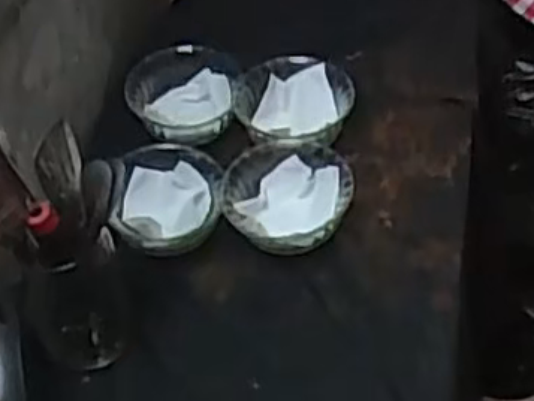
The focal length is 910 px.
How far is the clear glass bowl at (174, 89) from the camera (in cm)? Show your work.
Edge pixels: (124, 96), (234, 96)
Real size ~ 10.4 cm
Size in the image = 234 - 124 = 110 px
Depth = focal length * real size / size in the image = 910 * 10.4 / 110 = 86.0 cm
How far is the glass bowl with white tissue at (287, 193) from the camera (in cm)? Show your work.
Edge pixels: (221, 200), (352, 200)
Real size ~ 11.2 cm
Size in the image = 352 - 221 = 131 px
Depth = focal length * real size / size in the image = 910 * 11.2 / 131 = 77.8 cm
